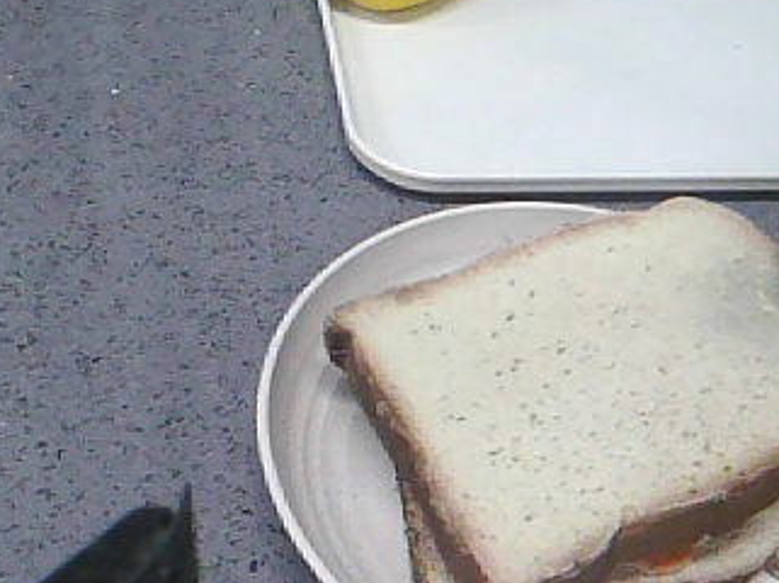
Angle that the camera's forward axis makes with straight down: 47°
